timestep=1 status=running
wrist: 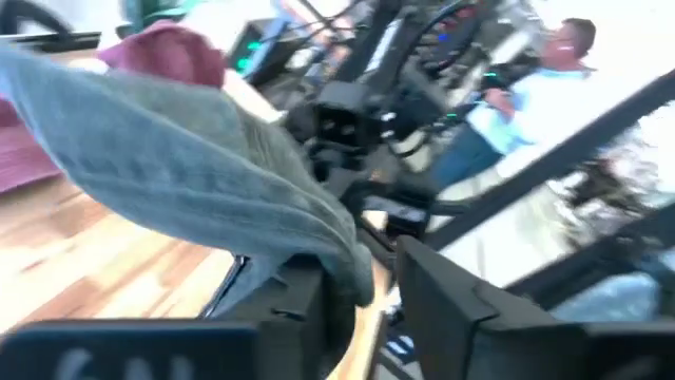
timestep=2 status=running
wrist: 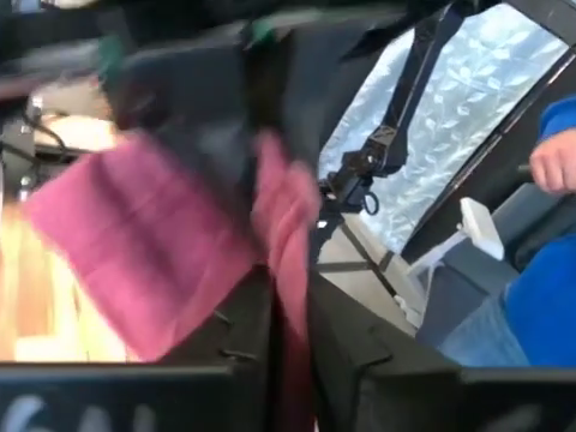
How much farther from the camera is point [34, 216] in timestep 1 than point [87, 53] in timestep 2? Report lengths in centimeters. 30.3
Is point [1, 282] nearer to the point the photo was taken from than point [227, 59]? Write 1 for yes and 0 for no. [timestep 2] 0
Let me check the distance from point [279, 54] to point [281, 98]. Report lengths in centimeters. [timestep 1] 35.8
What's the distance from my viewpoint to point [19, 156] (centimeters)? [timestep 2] 44.6
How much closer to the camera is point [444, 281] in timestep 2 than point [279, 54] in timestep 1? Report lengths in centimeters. 54.8
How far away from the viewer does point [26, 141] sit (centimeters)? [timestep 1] 40.6
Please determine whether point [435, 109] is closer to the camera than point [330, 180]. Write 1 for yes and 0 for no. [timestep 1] 0
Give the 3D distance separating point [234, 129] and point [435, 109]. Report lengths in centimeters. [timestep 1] 26.2
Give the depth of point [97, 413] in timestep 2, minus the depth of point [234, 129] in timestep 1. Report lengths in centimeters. -6.3
